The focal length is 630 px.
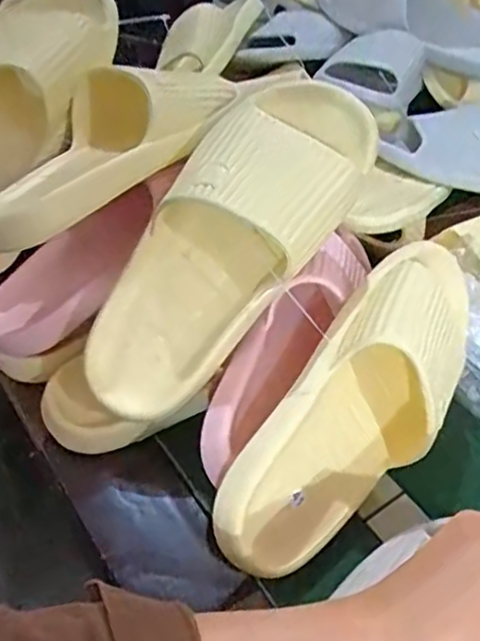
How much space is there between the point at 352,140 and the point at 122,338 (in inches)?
8.17

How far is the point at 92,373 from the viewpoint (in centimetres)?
42.1

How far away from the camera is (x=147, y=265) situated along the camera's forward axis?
16.69 inches

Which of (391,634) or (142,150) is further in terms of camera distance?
(142,150)

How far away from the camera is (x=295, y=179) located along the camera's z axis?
0.382m

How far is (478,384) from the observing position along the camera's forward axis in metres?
0.490

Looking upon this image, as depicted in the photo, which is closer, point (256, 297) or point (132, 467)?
point (256, 297)

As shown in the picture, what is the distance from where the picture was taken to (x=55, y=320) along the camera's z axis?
0.452m

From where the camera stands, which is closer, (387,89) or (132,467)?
(132,467)

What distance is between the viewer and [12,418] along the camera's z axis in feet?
1.918

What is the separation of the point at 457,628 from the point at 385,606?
0.109 feet

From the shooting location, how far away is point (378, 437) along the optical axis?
430mm

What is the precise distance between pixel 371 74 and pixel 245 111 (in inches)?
13.50

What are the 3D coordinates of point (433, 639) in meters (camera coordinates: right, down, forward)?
(0.088, 0.146, 0.285)

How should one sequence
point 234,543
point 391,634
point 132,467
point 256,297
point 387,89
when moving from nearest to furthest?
point 391,634, point 234,543, point 256,297, point 132,467, point 387,89

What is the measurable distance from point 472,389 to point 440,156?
0.277 metres

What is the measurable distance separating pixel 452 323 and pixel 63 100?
0.335 m

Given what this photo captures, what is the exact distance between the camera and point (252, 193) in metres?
0.382

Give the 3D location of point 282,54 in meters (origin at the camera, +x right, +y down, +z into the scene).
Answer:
(0.052, -0.327, 0.771)

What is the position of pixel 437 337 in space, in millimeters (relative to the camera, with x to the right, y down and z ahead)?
(133, 12, 419)

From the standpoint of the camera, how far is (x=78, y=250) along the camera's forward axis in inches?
20.25

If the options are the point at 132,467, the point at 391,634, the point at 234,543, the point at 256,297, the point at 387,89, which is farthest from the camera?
the point at 387,89

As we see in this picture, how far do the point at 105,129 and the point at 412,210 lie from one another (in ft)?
0.847
